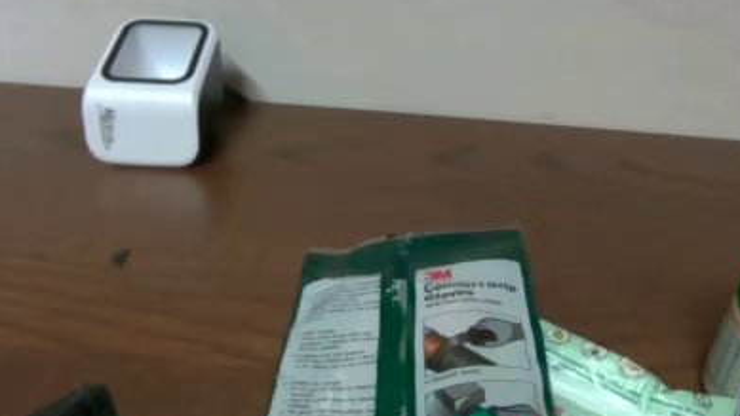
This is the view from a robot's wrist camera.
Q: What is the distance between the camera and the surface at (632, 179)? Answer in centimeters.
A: 51.1 cm.
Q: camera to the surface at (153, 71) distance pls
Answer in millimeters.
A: 495 mm.
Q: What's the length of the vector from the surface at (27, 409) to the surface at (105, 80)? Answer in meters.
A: 0.268 m.
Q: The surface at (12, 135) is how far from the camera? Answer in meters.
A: 0.551 m.
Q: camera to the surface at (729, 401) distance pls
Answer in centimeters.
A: 27.2 cm.
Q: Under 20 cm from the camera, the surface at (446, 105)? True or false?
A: False.
